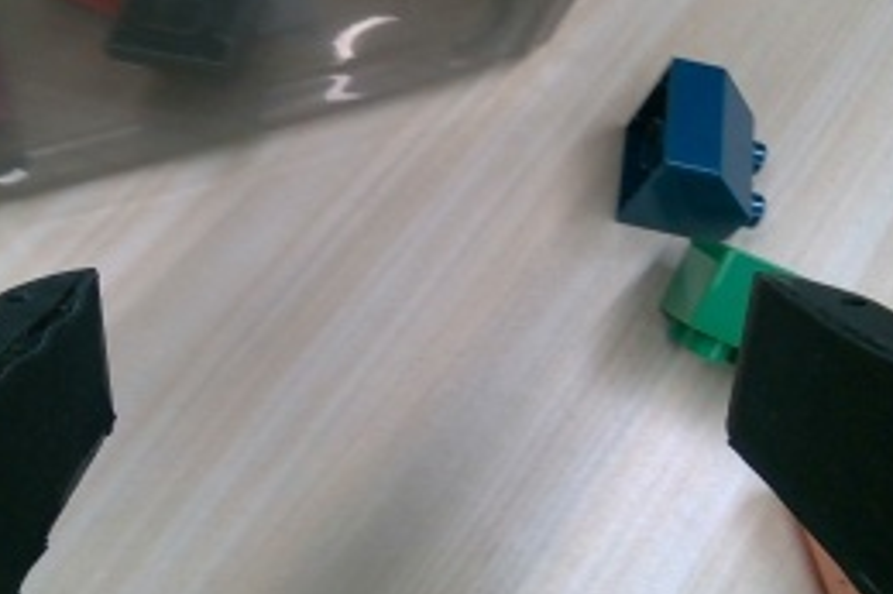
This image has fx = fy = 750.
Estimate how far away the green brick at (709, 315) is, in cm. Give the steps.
Real size ≈ 2.5 cm
Endpoints: (692, 351), (741, 253)
Apparent size = sqrt((741 - 692)^2 + (351 - 253)^2) = 110 px
Depth = focal length * real size / apparent size = 750 * 2.5 / 110 = 17.0 cm
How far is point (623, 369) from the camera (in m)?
0.187
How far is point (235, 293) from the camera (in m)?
0.191
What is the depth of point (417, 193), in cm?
20.3
